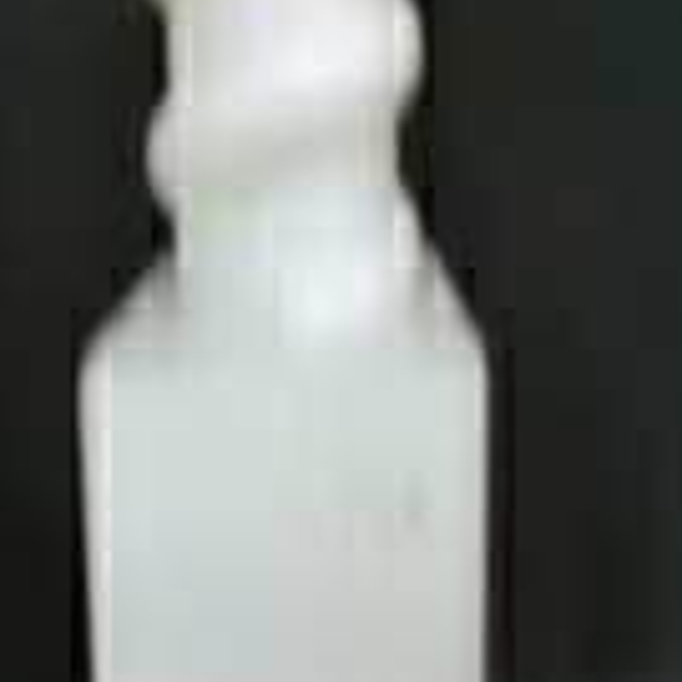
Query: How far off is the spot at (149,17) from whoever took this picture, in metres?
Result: 0.086m
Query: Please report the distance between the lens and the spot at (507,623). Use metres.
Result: 0.095m
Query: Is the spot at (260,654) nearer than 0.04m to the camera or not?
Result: No
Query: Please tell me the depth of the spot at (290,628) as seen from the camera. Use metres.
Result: 0.062m
